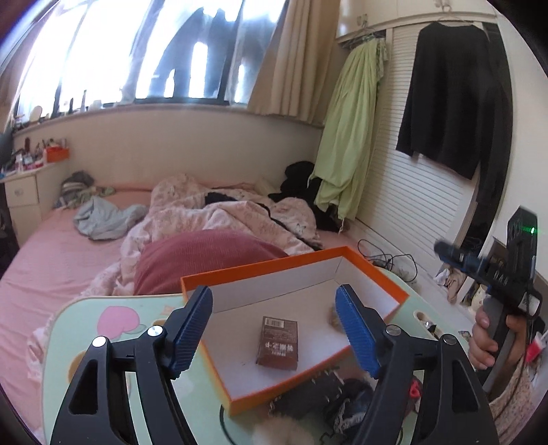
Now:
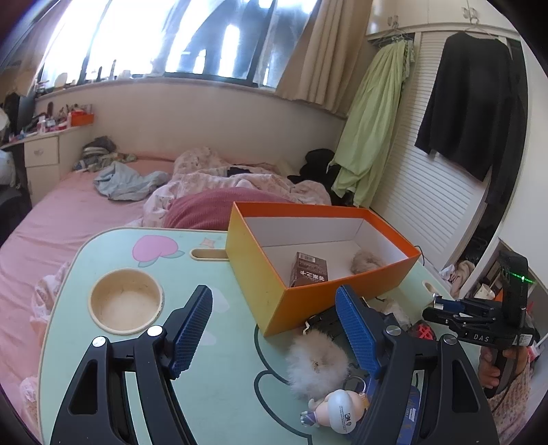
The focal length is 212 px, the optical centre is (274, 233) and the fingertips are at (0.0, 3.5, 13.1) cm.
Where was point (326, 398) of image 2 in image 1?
out of view
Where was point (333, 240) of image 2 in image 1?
[310, 285]
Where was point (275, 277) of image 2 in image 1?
[221, 382]
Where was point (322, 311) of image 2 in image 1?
[289, 390]
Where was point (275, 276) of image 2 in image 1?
[221, 382]
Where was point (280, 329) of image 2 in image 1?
[245, 409]
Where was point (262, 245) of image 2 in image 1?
[228, 308]
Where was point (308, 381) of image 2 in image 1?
out of view
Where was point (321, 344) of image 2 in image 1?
[283, 431]
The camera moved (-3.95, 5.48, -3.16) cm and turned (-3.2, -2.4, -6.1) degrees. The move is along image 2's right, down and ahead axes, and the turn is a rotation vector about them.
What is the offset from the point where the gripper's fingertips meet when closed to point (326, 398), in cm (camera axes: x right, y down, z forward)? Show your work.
Same point in image 1: out of view, so can't triangulate
Estimated depth ≈ 9.9 cm
Right of the camera ≈ 3.3 cm
Down from the camera ≈ 10.3 cm
From the fingertips = (right, down, depth) - fingertips = (3.3, 10.3, 9.9) - (0.0, 3.5, 13.1) = (3.3, 6.8, -3.2) cm
Is that point where the fingertips would close? no
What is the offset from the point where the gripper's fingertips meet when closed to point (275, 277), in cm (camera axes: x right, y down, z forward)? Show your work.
Same point in image 1: (221, 382)
Lens distortion: too large to triangulate
Estimated depth ≈ 14.4 cm
Right of the camera = (x - centre x) · depth / focal length = (275 - 274) · 14.4 / 212 = 0.1 cm
Down from the camera = (y - centre y) · depth / focal length = (277 - 233) · 14.4 / 212 = 3.0 cm
From the fingertips = (right, down, depth) - fingertips = (0.1, 3.0, 14.4) - (0.0, 3.5, 13.1) = (0.1, -0.5, 1.3) cm
Is that point where the fingertips would close? maybe
